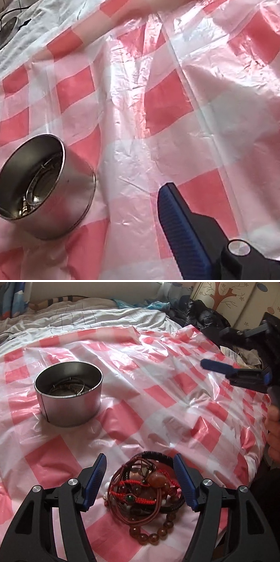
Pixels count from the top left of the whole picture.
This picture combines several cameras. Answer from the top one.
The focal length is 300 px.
800 millimetres: is the spot at (173,35) farther than that from the camera? True or false? -> False
Estimate the camera's range to the spot at (78,112). -> 354 millimetres
Is the spot at (159,28) less than 140 millimetres from the camera? True or false? -> False
Tell me how far it is between the spot at (140,35) and the spot at (78,112). -> 121 millimetres
I want to know how far the spot at (24,219) is from the camera. -> 246 millimetres
